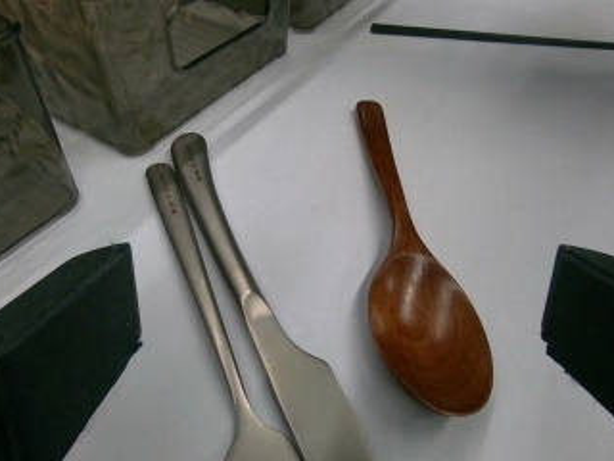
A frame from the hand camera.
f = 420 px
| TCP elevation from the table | 5.3 cm. |
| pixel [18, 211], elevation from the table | 1.5 cm. |
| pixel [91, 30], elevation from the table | 6.4 cm. |
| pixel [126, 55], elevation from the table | 5.2 cm. |
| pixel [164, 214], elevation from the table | 0.0 cm. |
